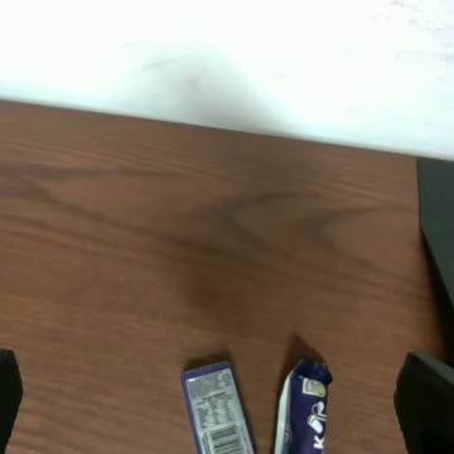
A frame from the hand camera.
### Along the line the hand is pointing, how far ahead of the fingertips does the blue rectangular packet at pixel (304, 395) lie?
Ignoring sideways offset, the blue rectangular packet at pixel (304, 395) is ahead of the fingertips along the tool axis by 0.140 m.

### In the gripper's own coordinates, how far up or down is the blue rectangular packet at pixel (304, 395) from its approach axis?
To bring the jaws onto the blue rectangular packet at pixel (304, 395) vertically in the wrist view, the gripper should travel 0.166 m down.

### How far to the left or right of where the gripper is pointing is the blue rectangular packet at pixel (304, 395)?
Relative to the jaws, the side-to-side position of the blue rectangular packet at pixel (304, 395) is 0.072 m right.

